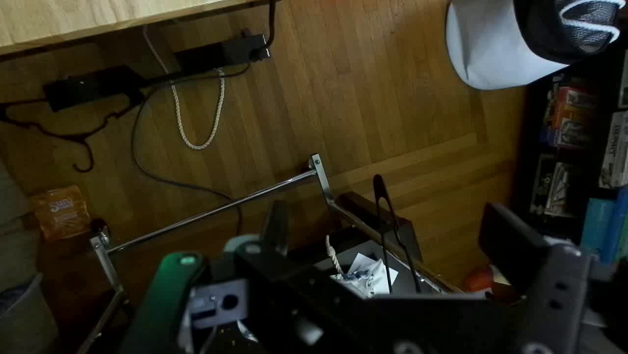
<question>Give me the depth of point (356, 171). Measure in inches. Tell me briefly.</question>
<answer>Maybe 53.8 in.</answer>
<question>how far away is point (574, 334) from the camera in this shot
Measure in inches. Tell me briefly.</question>
<answer>It's roughly 3.0 in from the lens.</answer>
<question>Depth estimate for point (182, 223), please. Measure in inches. Tell me briefly.</question>
<answer>Roughly 45.3 in from the viewpoint.</answer>
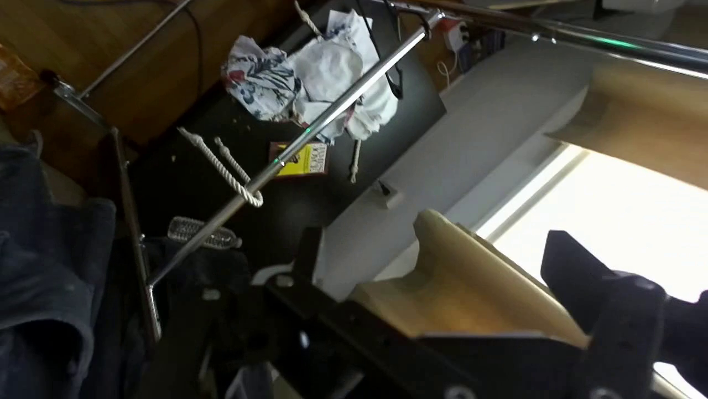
<question>Give me the depth of the black bench at (299, 205). Measure in inches. Tell me briefly.</question>
<answer>Maybe 49.8 in.</answer>
<question>how far away is point (538, 182) from the camera in this shot
Measure in inches. Tell me briefly.</question>
<answer>It's roughly 50.4 in from the lens.</answer>
<question>Depth estimate for the floral cloth bag at (326, 71), please. Measure in inches. Tell me briefly.</question>
<answer>Roughly 41.1 in from the viewpoint.</answer>
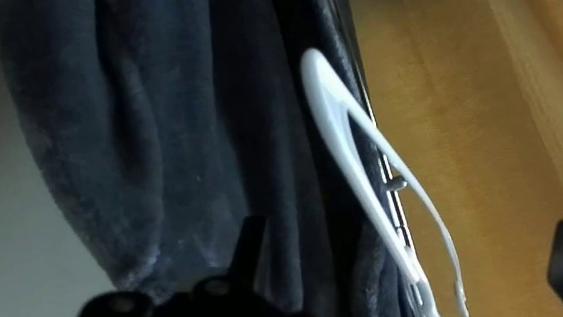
<question>Give me the depth of the curtain at (513, 133). Measure in inches. Tell me briefly.</question>
<answer>Maybe 34.0 in.</answer>
<question>how far away is point (409, 61) from the camera in this shot
Measure in inches. Tell me briefly.</question>
<answer>It's roughly 41.5 in from the lens.</answer>
<question>Depth estimate for point (80, 209), please. Measure in inches. Tell me briefly.</question>
<answer>Roughly 6.0 in from the viewpoint.</answer>
